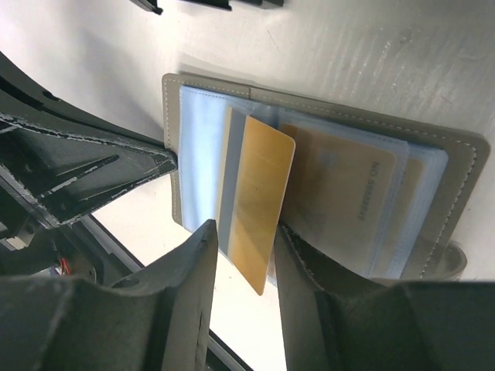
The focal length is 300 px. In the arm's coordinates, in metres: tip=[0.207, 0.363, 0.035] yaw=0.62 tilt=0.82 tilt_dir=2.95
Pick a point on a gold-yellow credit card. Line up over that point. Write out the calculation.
Gold-yellow credit card: pixel (259, 201)
Where the gripper would land: (251, 220)
Offset right in the image ~ 0.005 m
Offset up in the image ~ 0.012 m
Image right, in the arm's axes = (cos(yaw), sin(yaw)) = (cos(0.62), sin(0.62)) = (0.814, 0.581)
Image up, in the arm's axes = (-sin(yaw), cos(yaw)) = (-0.581, 0.814)
Move = offset right * image right + offset up * image up = 0.005 * (0.814, 0.581) + 0.012 * (-0.581, 0.814) = (-0.003, 0.013) m
New position = tip + move = (0.207, 0.363) + (-0.003, 0.013) = (0.204, 0.376) m
Length of the move = sqrt((-0.003)**2 + 0.013**2) = 0.013 m
Lined up before the move (within 0.02 m)? 0.013 < 0.02, so yes
